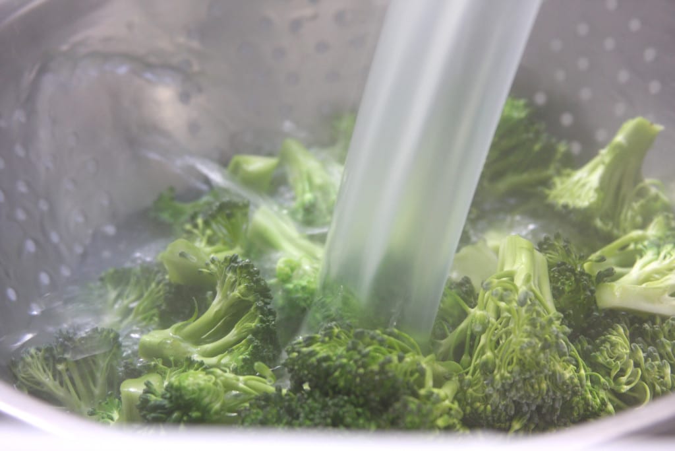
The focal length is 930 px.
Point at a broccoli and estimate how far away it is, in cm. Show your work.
Location: (358, 385)
Opposite edges: (251, 401), (455, 385)
Span in the image = sqrt((455 - 251)**2 + (401 - 385)**2) = 205 px
Real span ~ 6.3 cm
Distance = focal length * real span / span in the image = 930 * 6.3 / 205 = 28.6 cm
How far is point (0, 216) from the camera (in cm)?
35.8
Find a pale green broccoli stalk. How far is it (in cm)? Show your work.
Location: (223, 324)
Opposite edges: (142, 358), (271, 295)
Span in the image = sqrt((271 - 142)**2 + (358 - 295)**2) = 144 px
Real span ~ 5.1 cm
Distance = focal length * real span / span in the image = 930 * 5.1 / 144 = 32.9 cm
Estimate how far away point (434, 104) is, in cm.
30.4
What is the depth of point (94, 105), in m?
0.418
